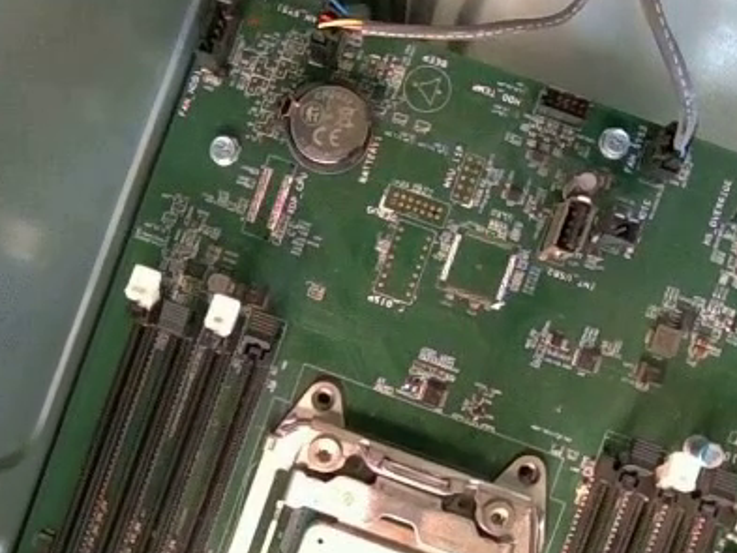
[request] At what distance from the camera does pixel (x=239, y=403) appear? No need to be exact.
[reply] Measured from the camera, pixel (x=239, y=403) is 7 inches away.
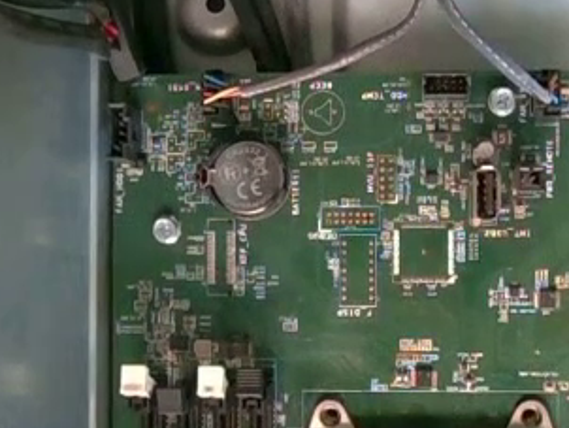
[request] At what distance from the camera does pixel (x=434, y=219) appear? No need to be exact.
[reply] Measured from the camera, pixel (x=434, y=219) is 8 inches away.
